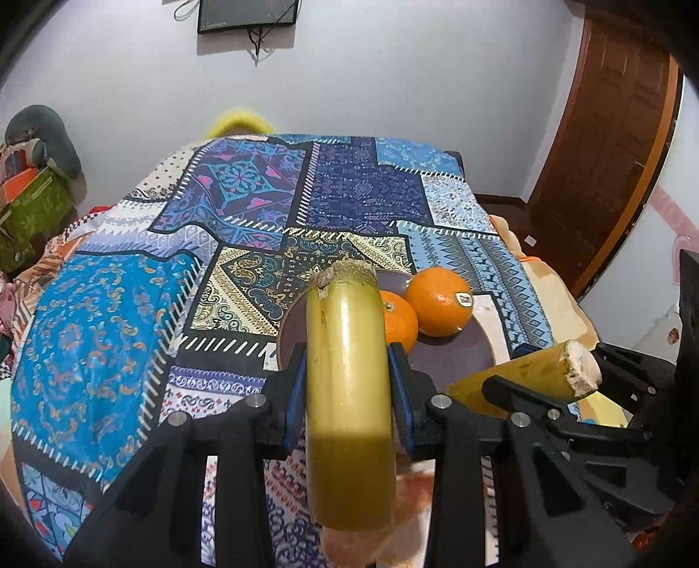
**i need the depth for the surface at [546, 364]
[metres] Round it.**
About 0.11 m

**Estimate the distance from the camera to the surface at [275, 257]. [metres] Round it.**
About 0.30 m

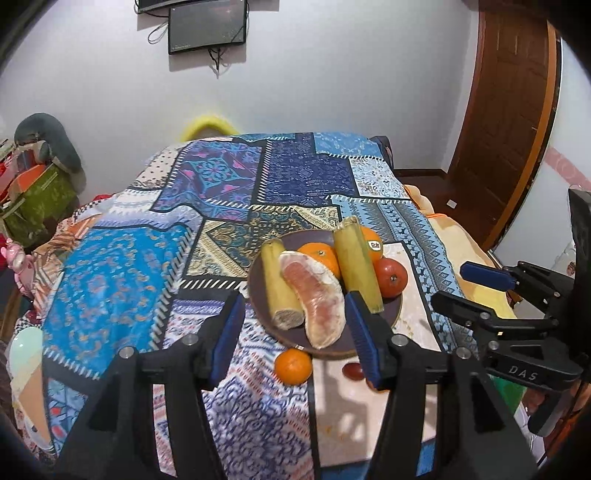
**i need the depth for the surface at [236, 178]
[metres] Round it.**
About 0.46 m

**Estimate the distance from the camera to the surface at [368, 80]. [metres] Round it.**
About 1.15 m

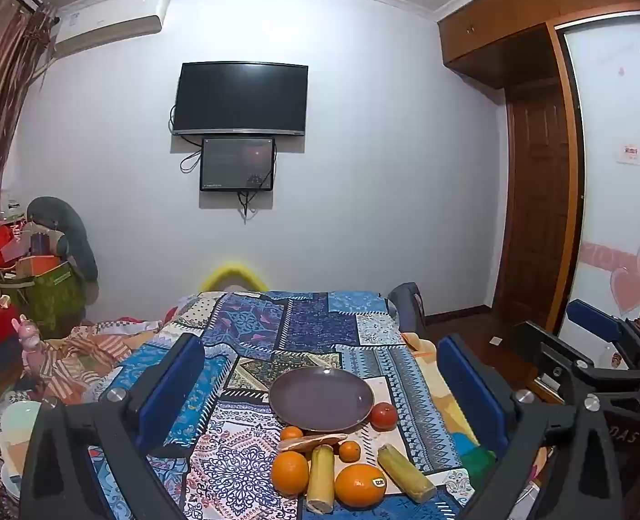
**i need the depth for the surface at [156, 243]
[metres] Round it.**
About 1.39 m

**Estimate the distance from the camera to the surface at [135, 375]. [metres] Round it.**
About 0.42 m

